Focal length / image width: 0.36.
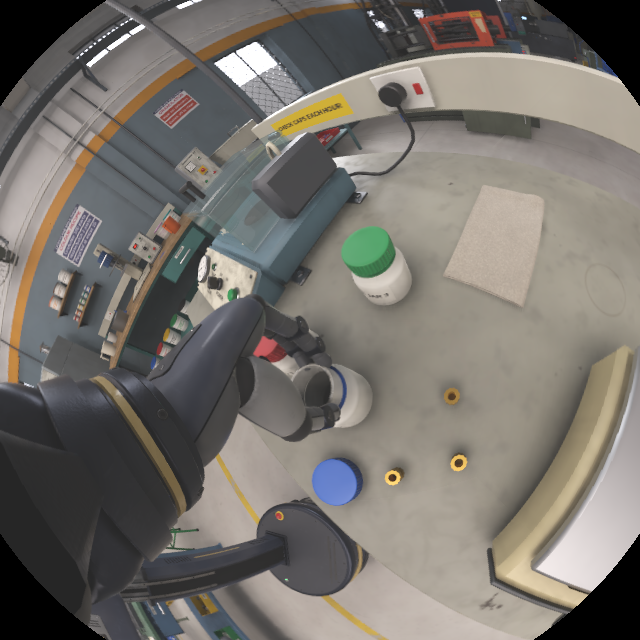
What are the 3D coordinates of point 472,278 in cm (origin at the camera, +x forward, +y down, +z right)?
(21.3, -4.5, 16.6)

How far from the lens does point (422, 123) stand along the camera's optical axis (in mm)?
1823

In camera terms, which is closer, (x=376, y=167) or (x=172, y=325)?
(x=376, y=167)

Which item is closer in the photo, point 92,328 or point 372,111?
point 372,111

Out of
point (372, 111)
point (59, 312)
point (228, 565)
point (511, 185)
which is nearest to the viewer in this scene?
point (511, 185)

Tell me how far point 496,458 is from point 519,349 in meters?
0.103

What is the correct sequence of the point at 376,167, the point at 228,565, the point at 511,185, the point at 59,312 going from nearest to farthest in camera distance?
the point at 511,185 → the point at 376,167 → the point at 228,565 → the point at 59,312

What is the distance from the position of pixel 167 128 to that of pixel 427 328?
268.4cm

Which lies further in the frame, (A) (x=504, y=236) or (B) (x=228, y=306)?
(A) (x=504, y=236)

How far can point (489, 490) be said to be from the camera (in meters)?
0.125

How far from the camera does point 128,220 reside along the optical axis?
5.009ft

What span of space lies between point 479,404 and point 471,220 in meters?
0.223

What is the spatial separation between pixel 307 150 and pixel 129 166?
7.452ft

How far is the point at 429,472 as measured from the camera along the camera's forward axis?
165mm

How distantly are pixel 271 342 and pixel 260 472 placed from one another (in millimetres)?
1404

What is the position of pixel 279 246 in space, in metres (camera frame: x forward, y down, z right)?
(0.340, -0.113, -0.062)

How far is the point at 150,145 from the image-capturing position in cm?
132.4

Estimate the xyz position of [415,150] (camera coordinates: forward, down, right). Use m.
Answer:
(1.669, -1.619, 0.912)

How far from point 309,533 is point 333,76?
4.587m

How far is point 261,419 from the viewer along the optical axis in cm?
9.7

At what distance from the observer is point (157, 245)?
1513mm

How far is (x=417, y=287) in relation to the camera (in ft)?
0.823

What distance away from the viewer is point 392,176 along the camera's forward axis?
35.6 cm
